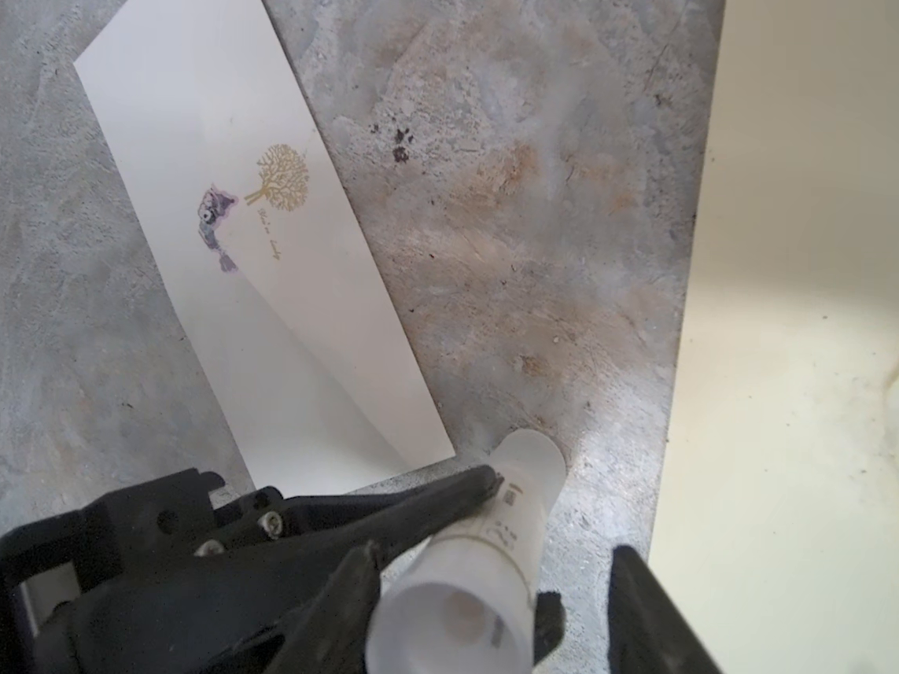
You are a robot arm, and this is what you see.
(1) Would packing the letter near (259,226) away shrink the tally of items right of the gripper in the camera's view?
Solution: No.
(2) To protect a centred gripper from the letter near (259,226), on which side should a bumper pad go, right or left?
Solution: Left.
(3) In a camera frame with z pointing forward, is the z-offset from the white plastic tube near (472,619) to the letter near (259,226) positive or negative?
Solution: Positive.
